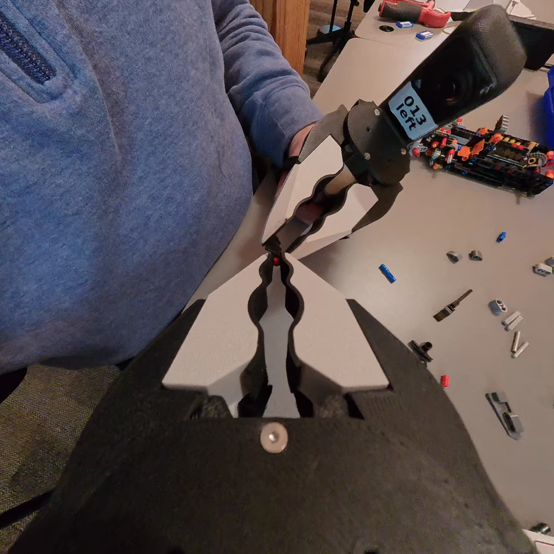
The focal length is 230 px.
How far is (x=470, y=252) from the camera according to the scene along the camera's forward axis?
0.943 ft

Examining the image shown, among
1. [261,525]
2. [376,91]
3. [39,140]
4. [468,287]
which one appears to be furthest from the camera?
[376,91]

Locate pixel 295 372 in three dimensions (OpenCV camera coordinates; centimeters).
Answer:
(0.6, 3.1, 7.4)

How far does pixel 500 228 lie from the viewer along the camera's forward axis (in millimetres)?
303

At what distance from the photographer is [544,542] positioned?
0.172 metres

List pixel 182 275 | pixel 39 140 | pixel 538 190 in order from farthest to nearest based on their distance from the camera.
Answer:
pixel 538 190
pixel 182 275
pixel 39 140

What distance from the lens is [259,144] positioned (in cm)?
30.3

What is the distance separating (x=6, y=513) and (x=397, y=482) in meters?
0.864

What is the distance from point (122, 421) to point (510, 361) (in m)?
0.328

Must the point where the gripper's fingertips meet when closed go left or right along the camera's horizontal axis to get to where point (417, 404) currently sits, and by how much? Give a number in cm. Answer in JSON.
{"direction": "right", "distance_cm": 3.5}

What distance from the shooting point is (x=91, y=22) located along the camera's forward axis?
126mm

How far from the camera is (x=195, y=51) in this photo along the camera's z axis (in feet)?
0.602

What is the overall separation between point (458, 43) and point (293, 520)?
0.218 meters

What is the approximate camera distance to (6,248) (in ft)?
0.413

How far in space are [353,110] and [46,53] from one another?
0.621ft

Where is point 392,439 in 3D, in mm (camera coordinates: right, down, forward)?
(25, 35, 49)

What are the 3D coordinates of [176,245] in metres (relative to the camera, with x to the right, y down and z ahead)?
(-0.092, -0.028, 0.213)

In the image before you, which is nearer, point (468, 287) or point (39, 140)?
point (39, 140)

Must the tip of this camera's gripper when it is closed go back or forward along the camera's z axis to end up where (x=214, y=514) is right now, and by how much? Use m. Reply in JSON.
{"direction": "back", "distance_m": 0.113}

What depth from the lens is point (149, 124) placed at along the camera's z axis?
166mm

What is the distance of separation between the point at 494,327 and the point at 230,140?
0.344 metres

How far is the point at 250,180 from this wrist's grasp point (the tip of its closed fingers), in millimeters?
182

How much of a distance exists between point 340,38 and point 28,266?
2.614 metres

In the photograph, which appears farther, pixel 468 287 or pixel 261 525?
pixel 468 287

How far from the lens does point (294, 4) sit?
0.490m

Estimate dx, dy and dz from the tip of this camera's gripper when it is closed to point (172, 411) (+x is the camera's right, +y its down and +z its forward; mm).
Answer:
(-26, 48, -95)

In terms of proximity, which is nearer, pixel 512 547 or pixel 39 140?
pixel 512 547
